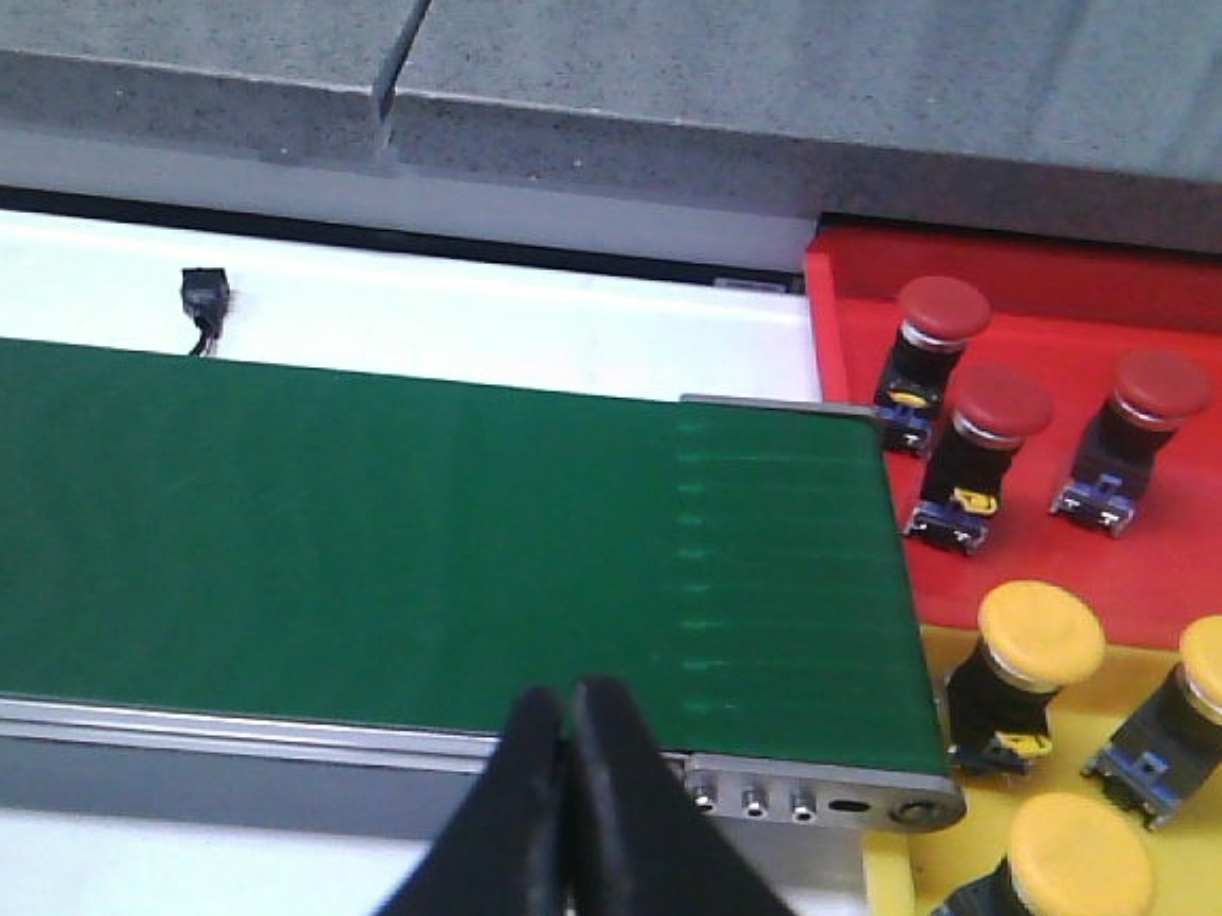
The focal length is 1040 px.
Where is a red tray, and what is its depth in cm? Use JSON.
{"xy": [1072, 302], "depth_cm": 54.9}
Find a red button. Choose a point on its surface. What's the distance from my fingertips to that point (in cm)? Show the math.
Where the fingertips would meet: at (590, 766), depth ≈ 11.7 cm
Red button: at (940, 307), depth ≈ 43.4 cm
Ahead = object depth - fingertip depth = 43.4 - 11.7 = 31.7 cm
Right of the fingertips ≈ 15.3 cm
Down from the fingertips ≈ -10.3 cm
Straight-line distance = sqrt(ahead^2 + right^2 + down^2) = sqrt(31.7^2 + 15.3^2 + (-10.3)^2) = 36.7 cm
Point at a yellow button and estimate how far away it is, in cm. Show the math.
Pixel: (1082, 870)
Edge pixels: (1010, 864), (1150, 864)
Apparent span = 1150 - 1010 = 140 px
True span ≈ 3.5 cm
Depth = focal length * true span / apparent span = 1040 * 3.5 / 140 = 26.0 cm
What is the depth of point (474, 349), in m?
0.516
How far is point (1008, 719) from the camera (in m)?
0.344
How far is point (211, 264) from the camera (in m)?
0.545
